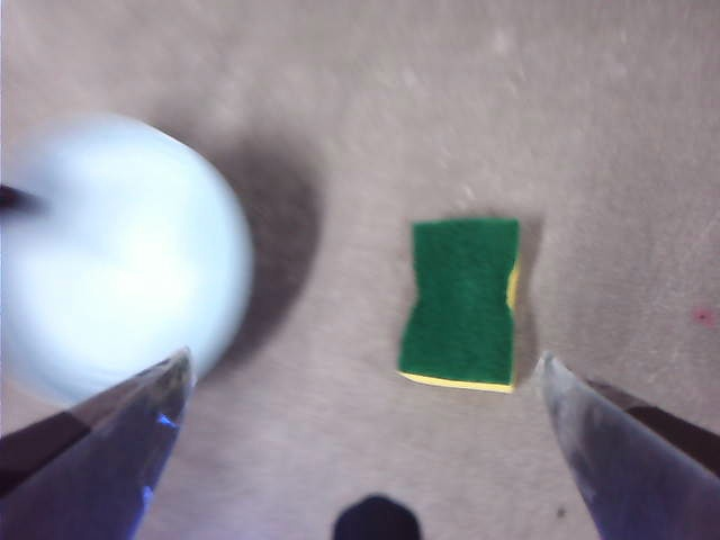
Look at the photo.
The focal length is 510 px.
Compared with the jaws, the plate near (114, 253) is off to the left.
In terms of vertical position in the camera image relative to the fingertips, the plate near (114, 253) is further up.
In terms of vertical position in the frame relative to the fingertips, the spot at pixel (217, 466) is further down.
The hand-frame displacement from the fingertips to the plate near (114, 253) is 20.0 centimetres to the left, 6.2 centimetres down and 26.3 centimetres forward.
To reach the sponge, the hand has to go right.
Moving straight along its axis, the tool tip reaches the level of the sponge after 15.4 centimetres.
